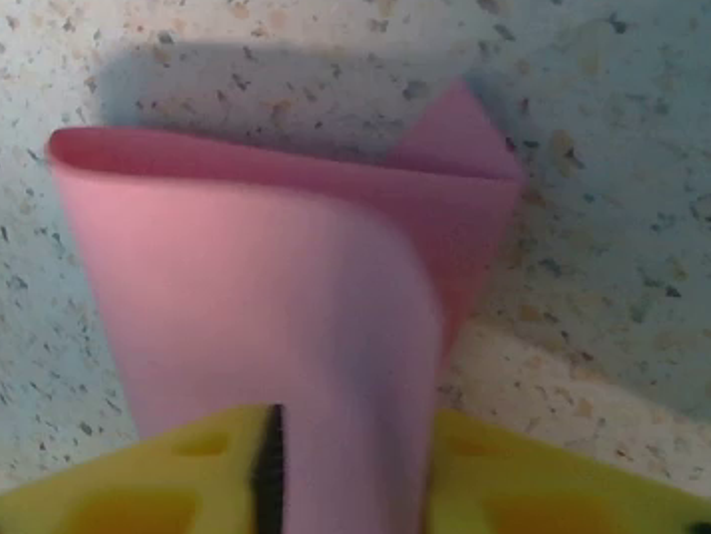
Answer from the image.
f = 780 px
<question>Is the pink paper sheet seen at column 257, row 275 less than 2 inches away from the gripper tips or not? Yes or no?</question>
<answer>Yes</answer>
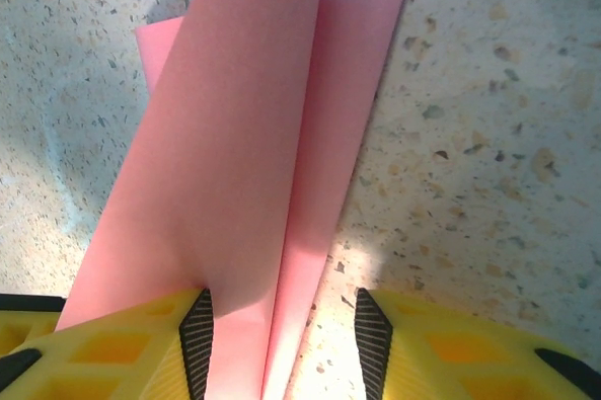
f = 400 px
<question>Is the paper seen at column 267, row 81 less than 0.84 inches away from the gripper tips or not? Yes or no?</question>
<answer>No</answer>
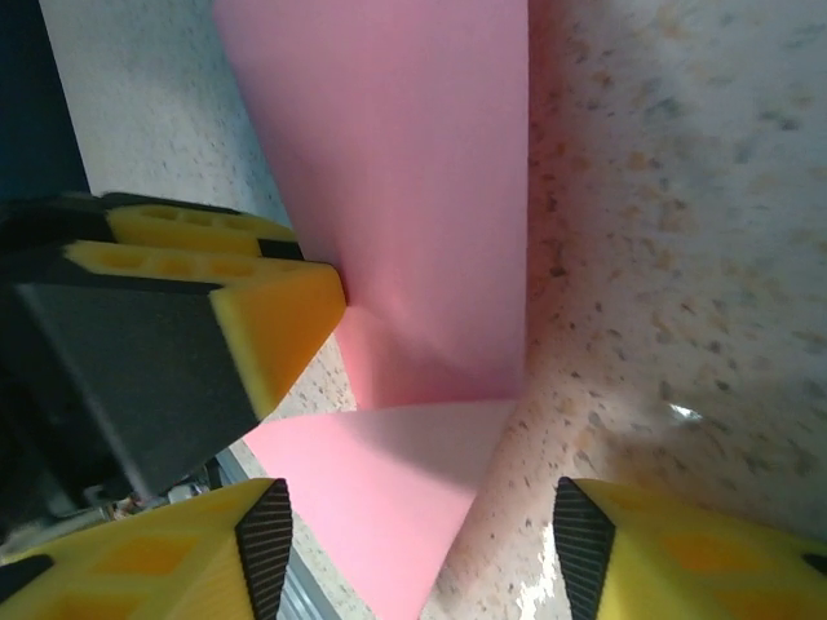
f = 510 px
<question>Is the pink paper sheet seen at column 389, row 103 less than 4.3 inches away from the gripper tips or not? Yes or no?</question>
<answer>Yes</answer>
